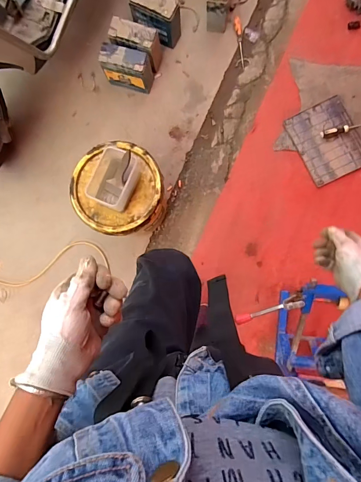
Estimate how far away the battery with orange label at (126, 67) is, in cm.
131.6
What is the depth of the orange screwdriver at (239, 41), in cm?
139.2
